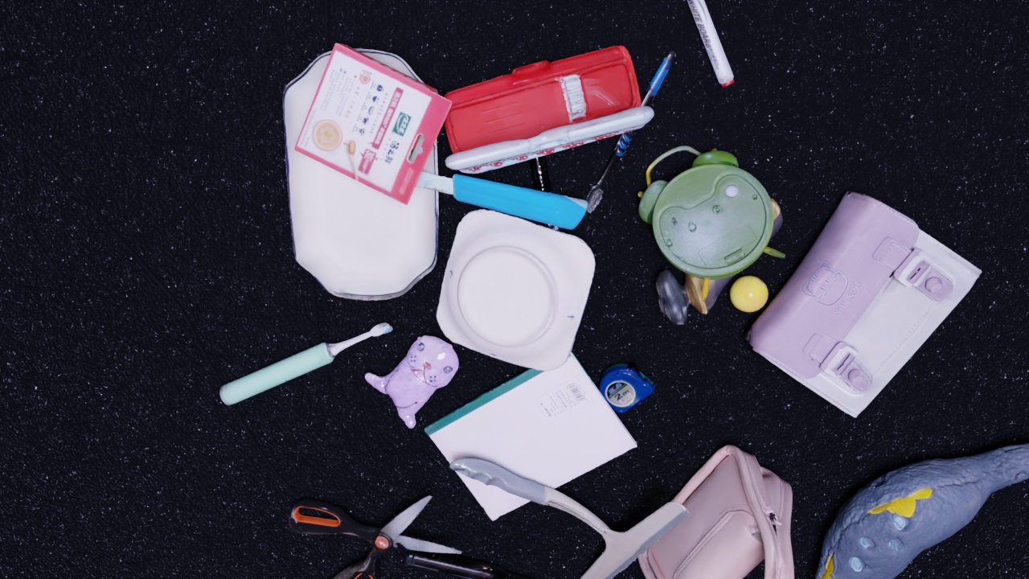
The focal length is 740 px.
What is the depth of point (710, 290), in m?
0.764
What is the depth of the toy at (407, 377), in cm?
85.6
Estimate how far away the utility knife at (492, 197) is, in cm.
77.5
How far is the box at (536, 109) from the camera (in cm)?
72.2
